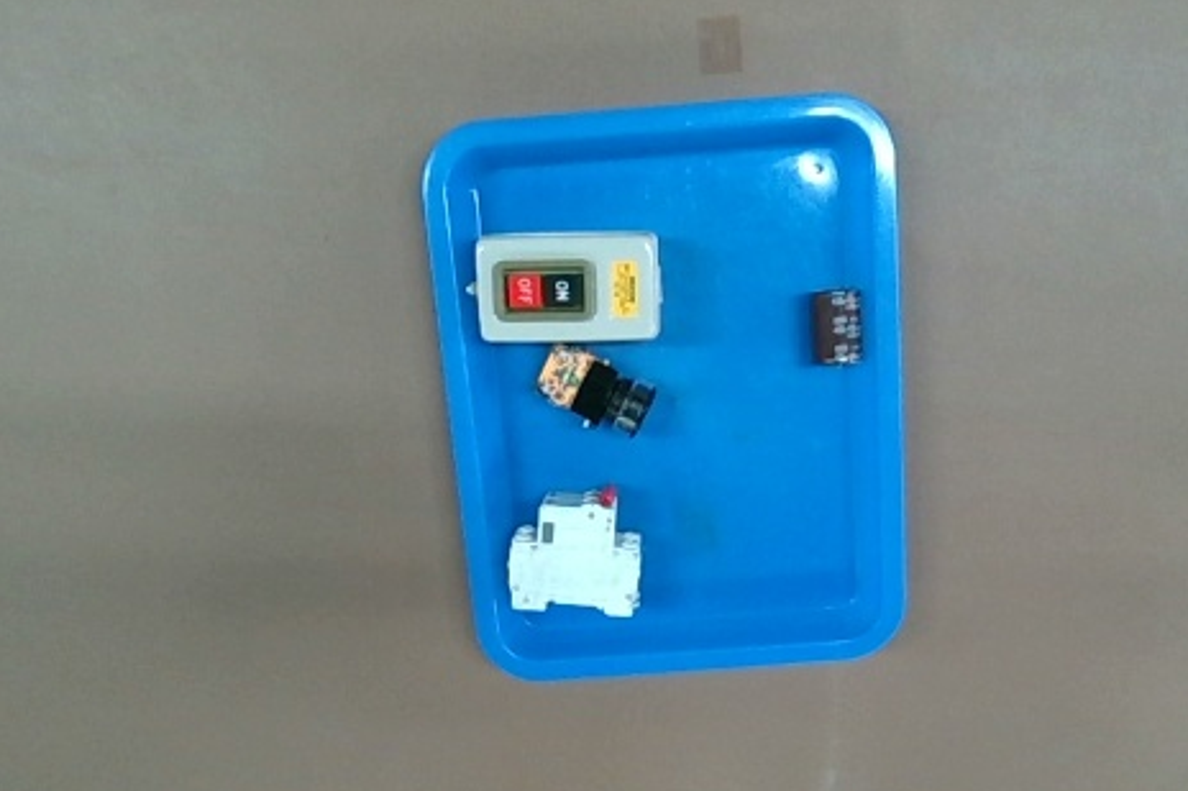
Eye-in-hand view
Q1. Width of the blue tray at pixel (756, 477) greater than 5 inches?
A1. yep

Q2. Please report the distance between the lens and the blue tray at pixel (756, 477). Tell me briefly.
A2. Somewhere near 24 inches.

